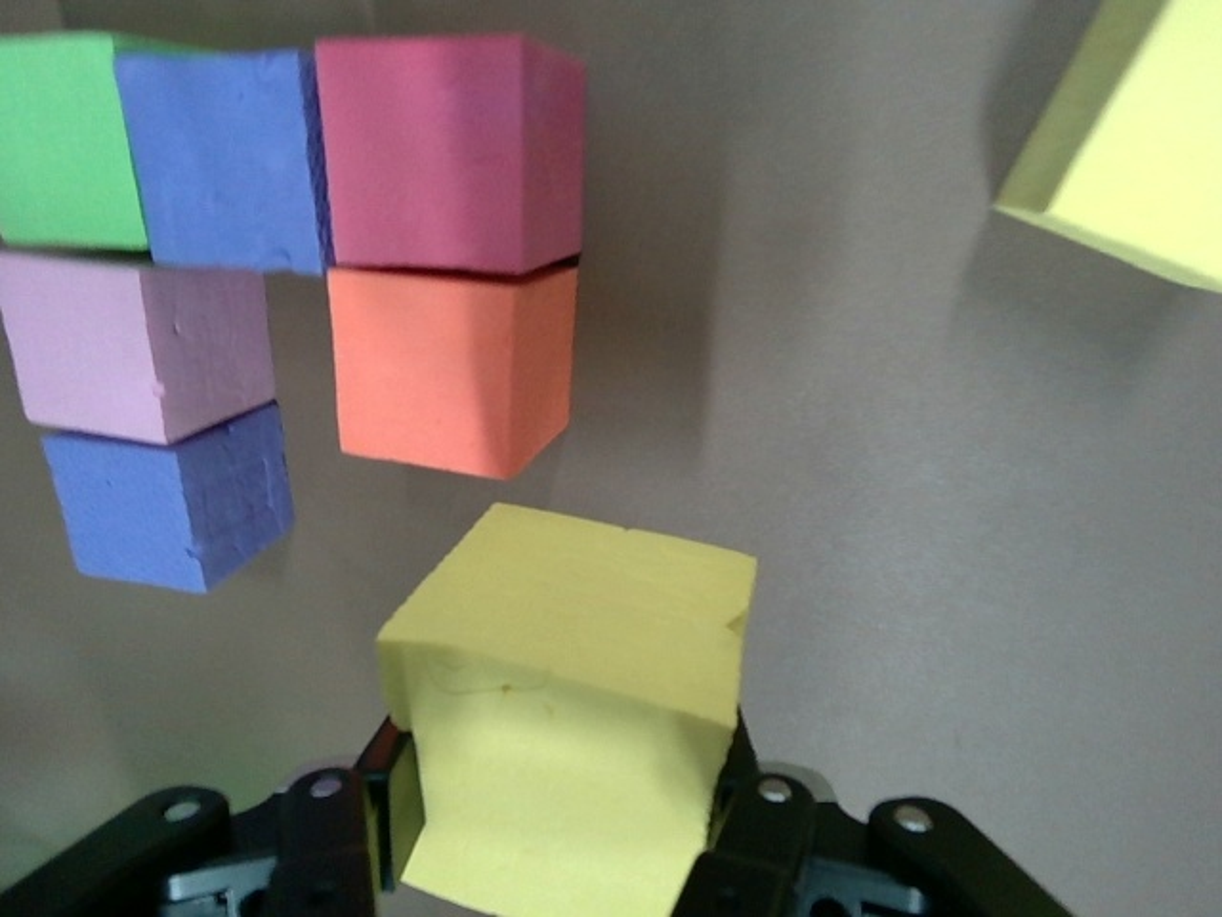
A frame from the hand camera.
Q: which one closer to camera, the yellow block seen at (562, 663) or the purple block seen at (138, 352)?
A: yellow block
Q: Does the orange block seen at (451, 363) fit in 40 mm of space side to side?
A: No.
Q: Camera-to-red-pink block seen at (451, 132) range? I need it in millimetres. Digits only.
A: 197
